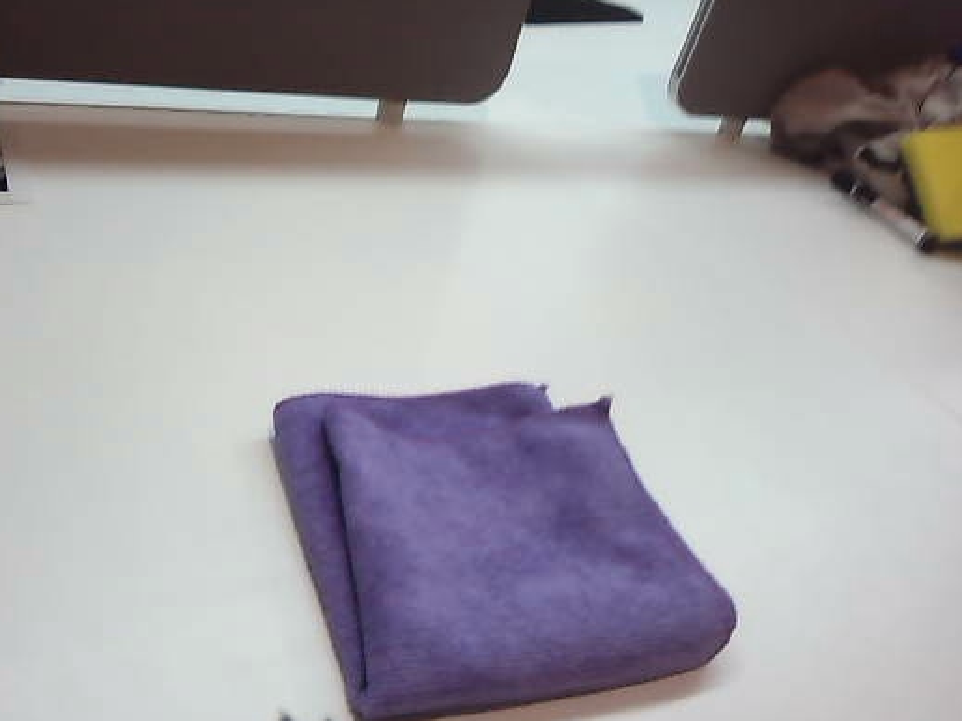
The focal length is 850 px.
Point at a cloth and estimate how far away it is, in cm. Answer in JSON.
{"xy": [503, 544], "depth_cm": 34.7}
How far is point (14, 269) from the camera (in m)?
0.454
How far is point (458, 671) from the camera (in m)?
0.284
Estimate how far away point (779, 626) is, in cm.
36.0
